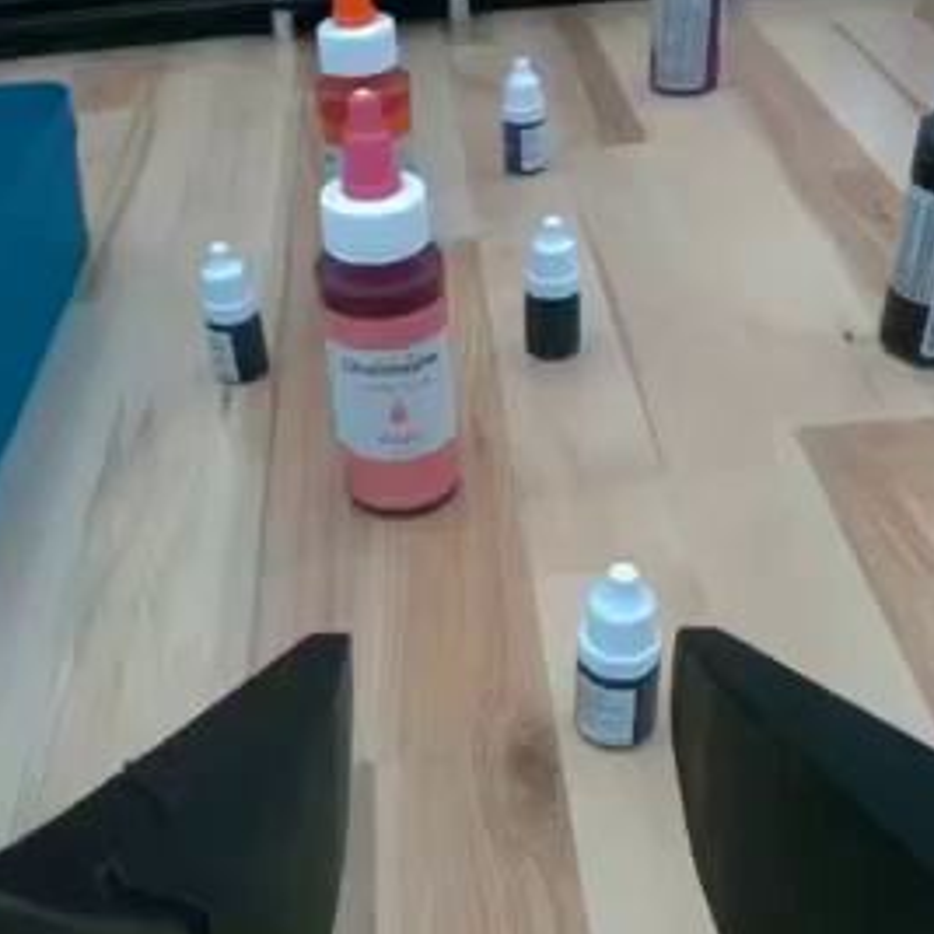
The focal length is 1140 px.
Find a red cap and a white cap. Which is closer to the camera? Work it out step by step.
Red cap: at (365, 169), depth ≈ 28.2 cm
White cap: at (624, 603), depth ≈ 24.6 cm
Comparison: 24.6 < 28.2
Closer: white cap
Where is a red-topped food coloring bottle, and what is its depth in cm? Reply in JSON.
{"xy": [383, 271], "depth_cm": 28.9}
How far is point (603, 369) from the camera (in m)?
0.390
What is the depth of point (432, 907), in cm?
24.3
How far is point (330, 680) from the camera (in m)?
0.093
